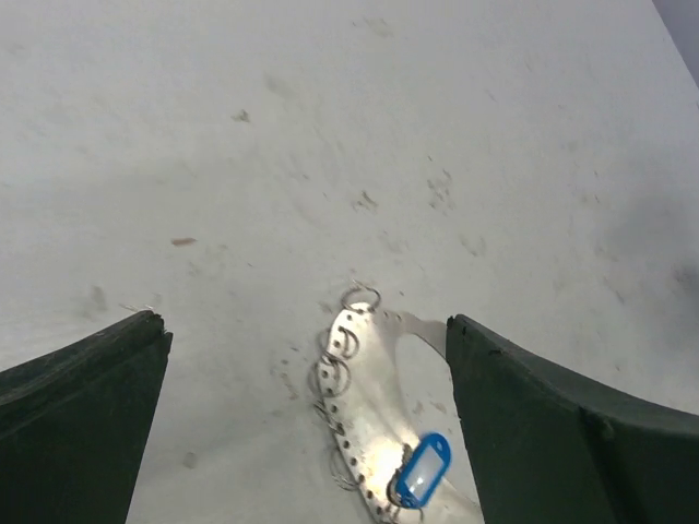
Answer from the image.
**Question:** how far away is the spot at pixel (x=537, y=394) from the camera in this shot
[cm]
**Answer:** roughly 8.6 cm

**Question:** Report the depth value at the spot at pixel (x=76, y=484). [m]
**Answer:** roughly 0.092 m

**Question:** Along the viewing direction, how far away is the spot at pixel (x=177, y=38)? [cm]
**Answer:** roughly 28.5 cm

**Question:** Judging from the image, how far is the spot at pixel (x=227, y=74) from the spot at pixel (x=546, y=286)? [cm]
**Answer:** roughly 28.1 cm

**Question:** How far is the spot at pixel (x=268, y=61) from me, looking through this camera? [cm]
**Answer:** roughly 31.4 cm

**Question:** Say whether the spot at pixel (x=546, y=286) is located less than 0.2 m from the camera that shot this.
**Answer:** no

